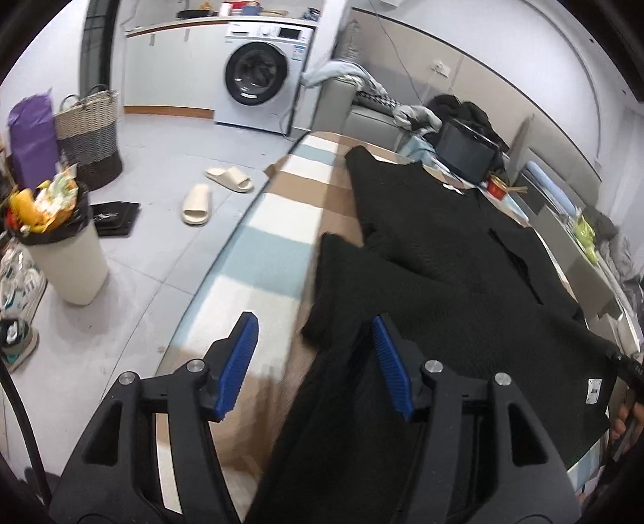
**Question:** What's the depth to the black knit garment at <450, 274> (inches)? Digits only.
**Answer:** 8.5

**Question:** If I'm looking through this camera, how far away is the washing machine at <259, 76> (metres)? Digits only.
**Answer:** 1.449

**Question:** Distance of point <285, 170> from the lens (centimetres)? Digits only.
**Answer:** 33.0

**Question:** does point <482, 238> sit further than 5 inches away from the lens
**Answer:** yes

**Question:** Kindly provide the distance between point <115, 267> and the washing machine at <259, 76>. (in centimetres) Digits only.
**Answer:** 156.5

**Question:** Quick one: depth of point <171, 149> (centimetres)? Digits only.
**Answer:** 131.7

